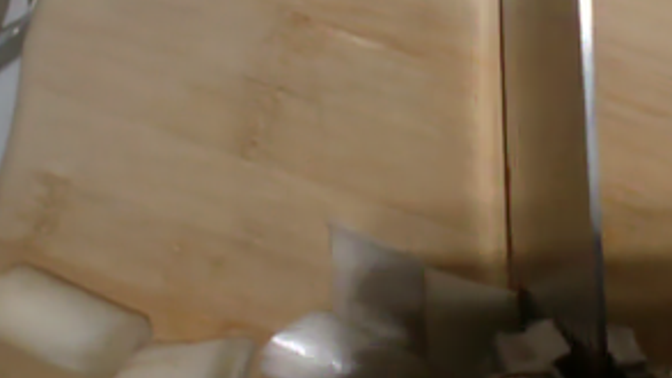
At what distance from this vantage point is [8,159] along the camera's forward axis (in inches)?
10.64

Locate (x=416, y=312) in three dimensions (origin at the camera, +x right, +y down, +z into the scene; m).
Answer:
(0.021, 0.032, 0.268)

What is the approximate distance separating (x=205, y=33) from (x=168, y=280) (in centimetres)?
6.4

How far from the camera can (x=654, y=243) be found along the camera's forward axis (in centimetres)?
26.3

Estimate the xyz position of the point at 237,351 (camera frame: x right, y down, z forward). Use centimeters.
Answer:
(-2.5, 4.1, 26.4)

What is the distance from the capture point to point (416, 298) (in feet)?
0.879

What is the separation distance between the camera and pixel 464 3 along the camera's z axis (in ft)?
0.853

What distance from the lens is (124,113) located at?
0.877 ft

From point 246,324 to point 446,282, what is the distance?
0.052 meters

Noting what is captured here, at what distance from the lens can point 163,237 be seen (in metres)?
0.270

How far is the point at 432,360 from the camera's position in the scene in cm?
26.7

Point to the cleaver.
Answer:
(547, 140)

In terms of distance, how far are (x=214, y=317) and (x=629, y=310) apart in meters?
0.106

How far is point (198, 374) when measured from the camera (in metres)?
0.257

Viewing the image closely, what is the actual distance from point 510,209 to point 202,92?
8.4 centimetres
